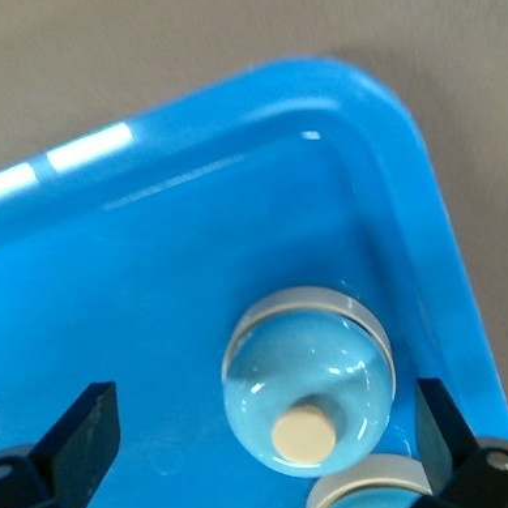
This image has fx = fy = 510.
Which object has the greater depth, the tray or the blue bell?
tray
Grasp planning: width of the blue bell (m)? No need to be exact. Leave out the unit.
0.06
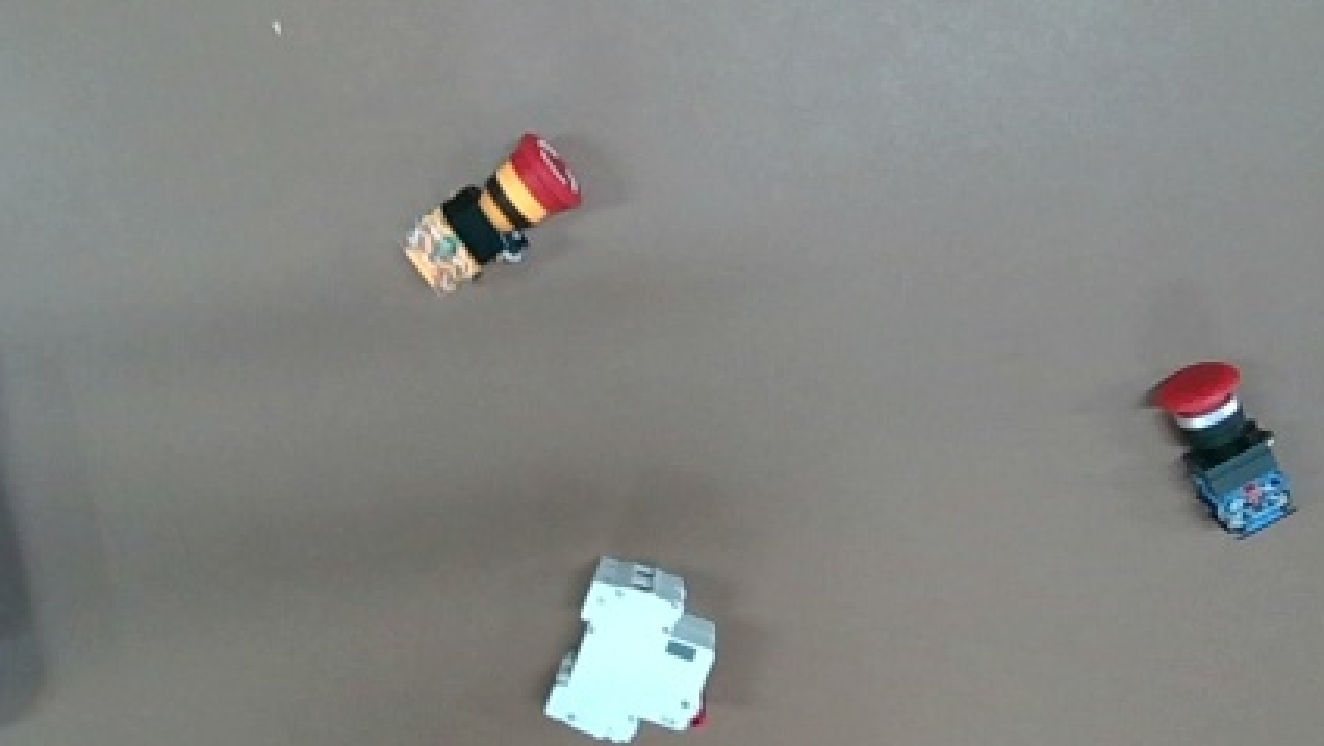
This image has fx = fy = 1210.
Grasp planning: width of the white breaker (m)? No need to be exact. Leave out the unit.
0.06
